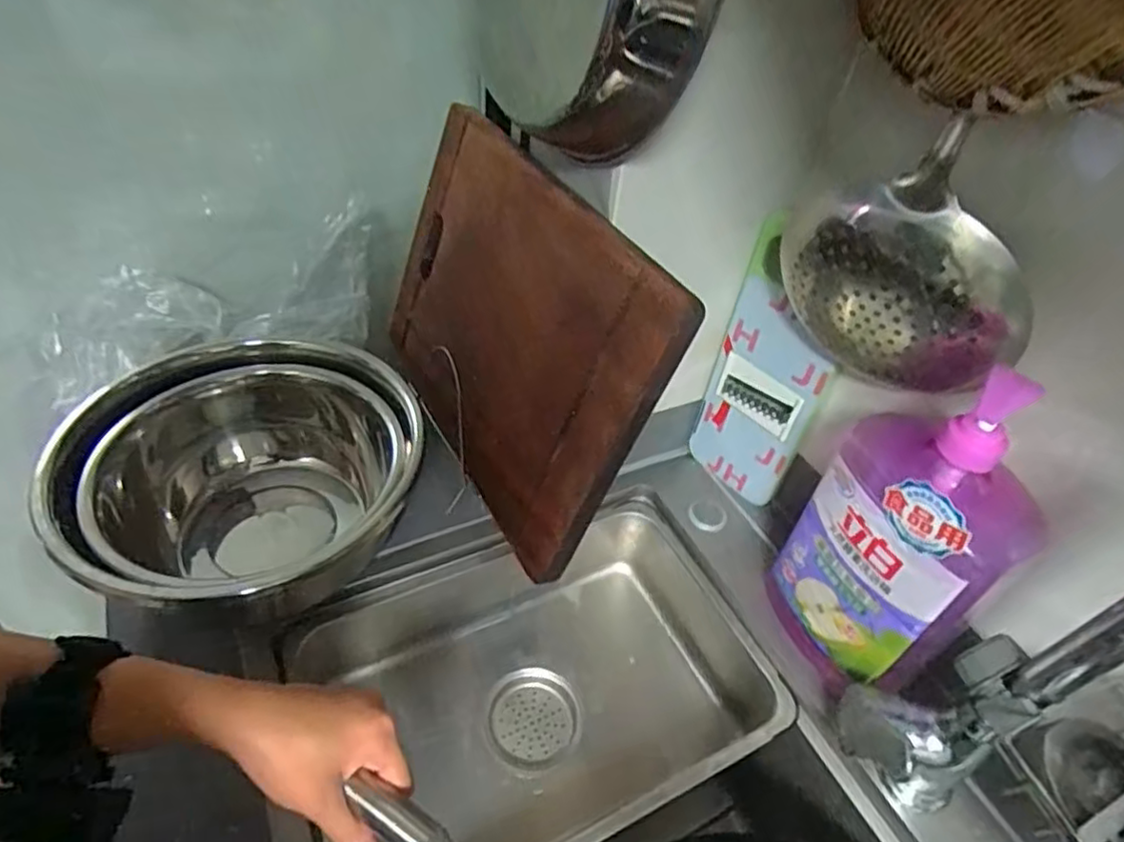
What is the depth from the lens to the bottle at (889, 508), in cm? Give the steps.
Opposite edges: (1039, 384), (798, 649)
True span parallel to the image plane ≈ 24.7 cm
Apparent span = √((1039 - 798)² + (649 - 384)²) = 358 px
Focal length ≈ 660 px
Depth = focal length · true span / apparent span = 660 · 24.7 / 358 = 45.5 cm
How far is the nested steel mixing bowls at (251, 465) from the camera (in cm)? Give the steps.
Opposite edges: (31, 478), (417, 475)
True span parallel to the image plane ≈ 31.6 cm
Apparent span = √((417 - 31)² + (478 - 475)²) = 386 px
Depth = focal length · true span / apparent span = 660 · 31.6 / 386 = 54.0 cm
